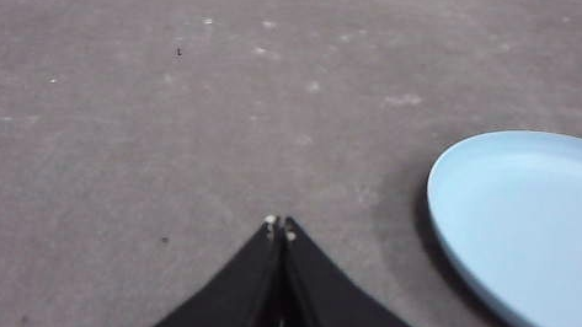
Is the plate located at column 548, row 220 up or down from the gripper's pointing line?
down
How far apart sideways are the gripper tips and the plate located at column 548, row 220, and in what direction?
right: 16.9 centimetres
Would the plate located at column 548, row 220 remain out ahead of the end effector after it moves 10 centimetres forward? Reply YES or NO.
YES
